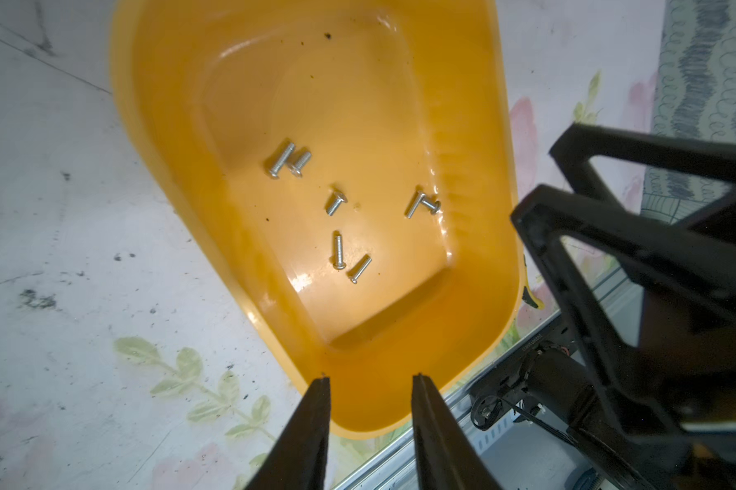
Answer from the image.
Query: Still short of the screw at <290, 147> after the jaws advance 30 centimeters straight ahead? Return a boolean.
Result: false
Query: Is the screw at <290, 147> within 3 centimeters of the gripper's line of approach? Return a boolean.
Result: false
